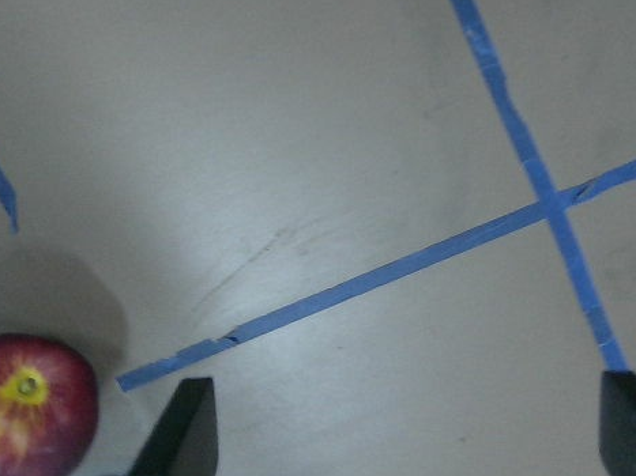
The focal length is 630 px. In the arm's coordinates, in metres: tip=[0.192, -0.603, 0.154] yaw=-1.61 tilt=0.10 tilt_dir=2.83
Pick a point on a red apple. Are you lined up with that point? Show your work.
Red apple: pixel (10, 414)
Spot straight below the gripper: (390, 212)
Gap right in the image ≈ -0.170 m
Gap up in the image ≈ -0.075 m
Image right, in the arm's axes = (cos(yaw), sin(yaw)) = (cos(-1.61), sin(-1.61)) = (-0.039, -0.999)
Image up, in the arm's axes = (-sin(yaw), cos(yaw)) = (0.999, -0.039)
Move = gap right × image right + gap up × image up = -0.170 × (-0.039, -0.999) + (-0.075) × (0.999, -0.039) = (-0.068, 0.173) m
New position = tip + move = (0.192, -0.603) + (-0.068, 0.173) = (0.124, -0.430) m
Distance to move = √((-0.068)² + 0.173²) = 0.186 m
Lined up (within 0.02 m)? 0.186 ≥ 0.02, so no
